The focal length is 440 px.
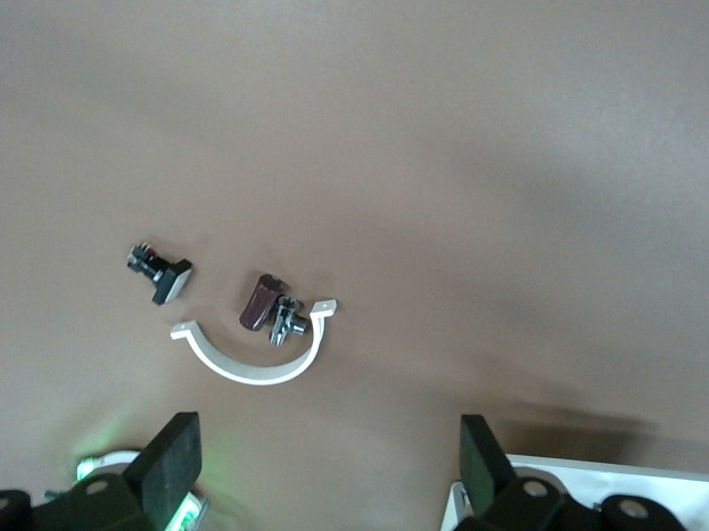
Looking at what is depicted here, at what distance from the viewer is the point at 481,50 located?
1.255 ft

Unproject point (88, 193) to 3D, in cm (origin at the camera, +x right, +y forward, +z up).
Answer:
(-28.3, 46.9, 7.6)

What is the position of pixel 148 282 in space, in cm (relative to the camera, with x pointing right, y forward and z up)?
(-23.8, 50.9, -2.0)

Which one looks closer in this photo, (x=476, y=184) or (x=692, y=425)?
(x=476, y=184)

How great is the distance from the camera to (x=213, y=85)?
1.354 feet

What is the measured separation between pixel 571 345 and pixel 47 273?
617 mm

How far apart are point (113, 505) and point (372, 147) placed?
37.3 cm

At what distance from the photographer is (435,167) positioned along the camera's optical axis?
1.408ft

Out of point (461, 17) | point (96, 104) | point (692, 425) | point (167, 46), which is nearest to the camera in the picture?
point (461, 17)

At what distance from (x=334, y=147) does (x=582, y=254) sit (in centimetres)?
27.7

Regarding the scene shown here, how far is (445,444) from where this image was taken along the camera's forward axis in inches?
22.92

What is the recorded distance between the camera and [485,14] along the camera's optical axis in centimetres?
37.1

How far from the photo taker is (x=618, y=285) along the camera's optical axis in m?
0.47

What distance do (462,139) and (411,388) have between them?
0.994ft

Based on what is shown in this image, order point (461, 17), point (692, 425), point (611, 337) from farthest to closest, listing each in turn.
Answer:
point (692, 425) → point (611, 337) → point (461, 17)

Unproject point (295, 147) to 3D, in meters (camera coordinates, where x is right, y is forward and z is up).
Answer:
(-0.057, 0.431, 0.115)

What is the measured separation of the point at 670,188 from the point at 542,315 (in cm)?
17.5

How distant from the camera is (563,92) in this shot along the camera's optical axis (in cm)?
39.1

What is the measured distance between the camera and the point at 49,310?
0.54 metres

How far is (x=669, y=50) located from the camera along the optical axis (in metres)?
0.37

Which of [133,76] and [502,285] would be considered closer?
[133,76]

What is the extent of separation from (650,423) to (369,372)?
0.36m
